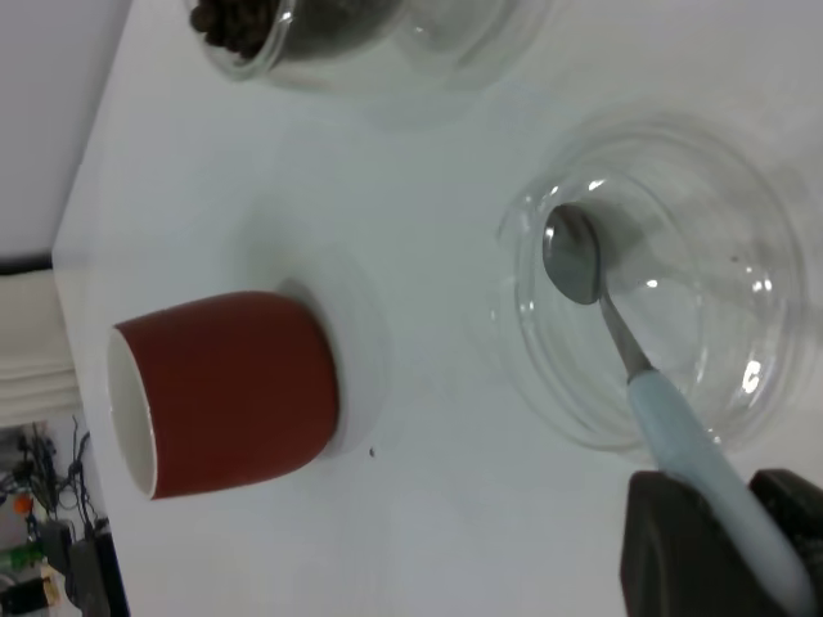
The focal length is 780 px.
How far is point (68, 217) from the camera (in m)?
0.82
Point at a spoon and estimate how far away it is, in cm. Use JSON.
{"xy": [767, 558], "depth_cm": 11.8}
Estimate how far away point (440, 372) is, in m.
0.30
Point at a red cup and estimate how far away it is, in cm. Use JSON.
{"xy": [224, 379], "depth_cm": 33.6}
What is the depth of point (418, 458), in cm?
32.2
